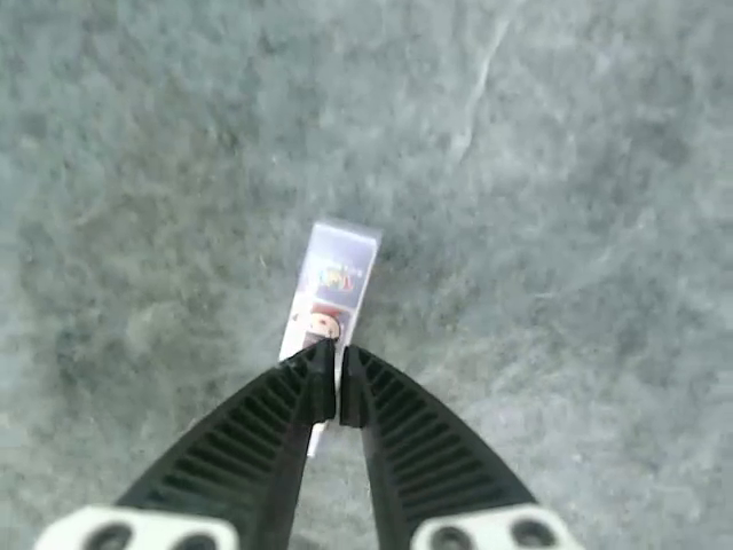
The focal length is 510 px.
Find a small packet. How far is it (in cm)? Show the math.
Location: (341, 249)
Endpoints: (296, 292), (359, 310)
Size in pixels = sqrt((359 - 296)**2 + (310 - 292)**2) = 66 px
True size ~ 1.7 cm
Distance = focal length * true size / size in pixels = 510 * 1.7 / 66 = 13.1 cm
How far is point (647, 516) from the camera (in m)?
0.147
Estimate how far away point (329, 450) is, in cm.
14.8
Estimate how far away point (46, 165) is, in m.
0.135
